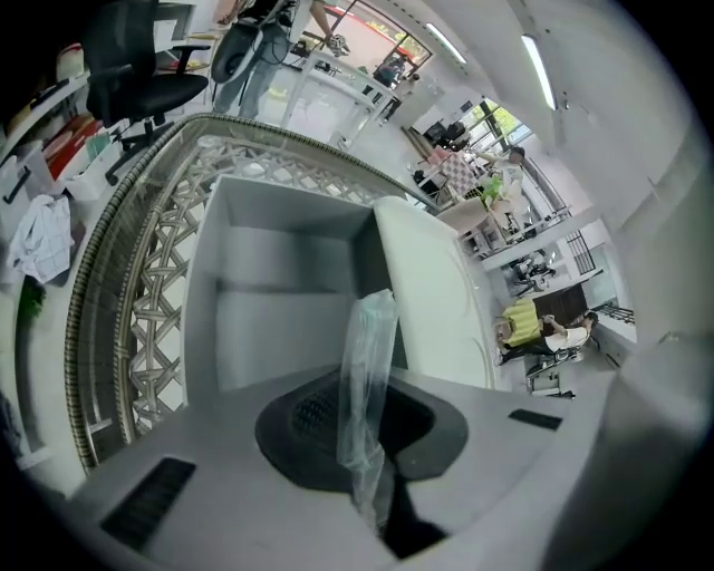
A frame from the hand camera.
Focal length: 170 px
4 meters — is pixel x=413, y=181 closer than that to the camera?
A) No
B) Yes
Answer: B
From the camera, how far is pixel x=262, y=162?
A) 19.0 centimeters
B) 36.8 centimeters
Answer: A
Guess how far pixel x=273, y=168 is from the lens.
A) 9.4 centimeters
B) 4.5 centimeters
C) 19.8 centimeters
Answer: C
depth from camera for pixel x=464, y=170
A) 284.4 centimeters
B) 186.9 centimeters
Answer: B
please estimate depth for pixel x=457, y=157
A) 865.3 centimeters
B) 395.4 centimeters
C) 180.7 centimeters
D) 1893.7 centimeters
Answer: C
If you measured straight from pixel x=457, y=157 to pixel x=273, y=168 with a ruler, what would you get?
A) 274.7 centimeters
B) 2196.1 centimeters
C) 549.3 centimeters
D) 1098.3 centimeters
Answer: A
